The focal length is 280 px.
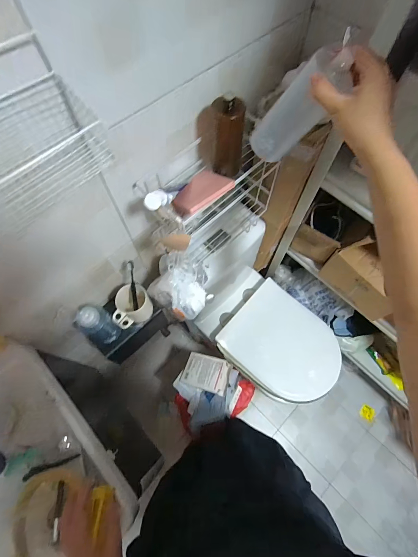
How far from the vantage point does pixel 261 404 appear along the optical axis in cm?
134.9

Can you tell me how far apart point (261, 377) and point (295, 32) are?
3.276 feet

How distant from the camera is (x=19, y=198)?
0.463 m

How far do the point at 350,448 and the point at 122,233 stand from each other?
1.365 metres

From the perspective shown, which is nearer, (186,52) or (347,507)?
(186,52)

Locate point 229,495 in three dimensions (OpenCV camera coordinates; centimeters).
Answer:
(3.8, 40.8, 53.3)

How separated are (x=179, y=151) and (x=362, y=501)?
1.535 metres

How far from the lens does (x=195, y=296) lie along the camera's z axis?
0.720 metres

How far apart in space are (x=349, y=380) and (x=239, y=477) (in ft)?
3.259

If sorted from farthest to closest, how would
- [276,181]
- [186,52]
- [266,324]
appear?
[266,324] > [276,181] > [186,52]

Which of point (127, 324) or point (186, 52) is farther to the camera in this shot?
point (127, 324)

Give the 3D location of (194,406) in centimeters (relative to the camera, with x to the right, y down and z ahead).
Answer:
(-5.6, 49.6, 109.5)

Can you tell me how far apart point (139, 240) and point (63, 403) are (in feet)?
1.385

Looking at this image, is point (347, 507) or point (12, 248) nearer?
point (12, 248)

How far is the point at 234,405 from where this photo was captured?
1.091 meters

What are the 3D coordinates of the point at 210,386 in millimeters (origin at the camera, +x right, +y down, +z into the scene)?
(5, 407, 1070)

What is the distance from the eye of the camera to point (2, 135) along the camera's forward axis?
14.45 inches

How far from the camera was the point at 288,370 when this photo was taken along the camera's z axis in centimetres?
105.7

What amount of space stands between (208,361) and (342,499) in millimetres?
862

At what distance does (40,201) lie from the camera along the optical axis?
19.48 inches

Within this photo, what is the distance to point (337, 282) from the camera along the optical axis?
0.951 metres

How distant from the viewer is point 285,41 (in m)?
0.622

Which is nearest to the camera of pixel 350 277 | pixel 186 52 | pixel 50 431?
pixel 186 52
